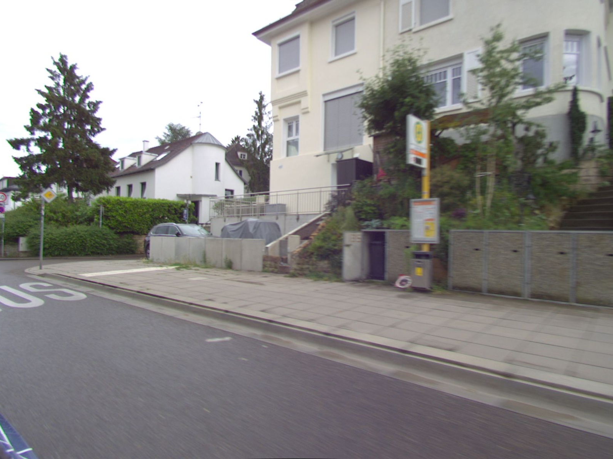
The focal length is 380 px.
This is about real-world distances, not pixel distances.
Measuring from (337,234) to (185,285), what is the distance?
428 cm

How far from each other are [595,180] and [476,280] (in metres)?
5.67

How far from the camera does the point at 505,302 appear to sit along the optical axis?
7.13 meters

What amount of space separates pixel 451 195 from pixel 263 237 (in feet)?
20.6

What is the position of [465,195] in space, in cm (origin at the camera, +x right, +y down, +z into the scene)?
(417, -88, 1016)

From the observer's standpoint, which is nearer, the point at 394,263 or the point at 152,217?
the point at 394,263

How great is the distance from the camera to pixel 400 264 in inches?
337

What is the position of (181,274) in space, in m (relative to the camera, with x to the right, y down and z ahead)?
(-3.91, 1.36, 11.84)

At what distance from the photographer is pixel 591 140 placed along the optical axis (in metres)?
11.1

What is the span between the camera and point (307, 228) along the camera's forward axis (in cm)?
1321

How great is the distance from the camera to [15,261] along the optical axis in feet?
70.4

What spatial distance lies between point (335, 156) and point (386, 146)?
4.93 metres

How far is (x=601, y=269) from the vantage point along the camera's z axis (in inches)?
249

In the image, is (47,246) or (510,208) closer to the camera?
(510,208)

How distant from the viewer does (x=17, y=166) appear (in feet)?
87.2

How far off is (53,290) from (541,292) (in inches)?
435

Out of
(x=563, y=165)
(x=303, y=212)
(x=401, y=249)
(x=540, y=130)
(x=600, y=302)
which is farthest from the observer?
(x=303, y=212)

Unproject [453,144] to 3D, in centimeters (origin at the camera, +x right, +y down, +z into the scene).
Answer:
(401, -228, 1056)

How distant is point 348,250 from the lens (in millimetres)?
9878

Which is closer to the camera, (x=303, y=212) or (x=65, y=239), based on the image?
(x=303, y=212)

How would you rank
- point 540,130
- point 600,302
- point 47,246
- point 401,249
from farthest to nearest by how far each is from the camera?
point 47,246 > point 540,130 > point 401,249 > point 600,302

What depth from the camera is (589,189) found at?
33.9ft

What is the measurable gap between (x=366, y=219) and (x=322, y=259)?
6.38ft
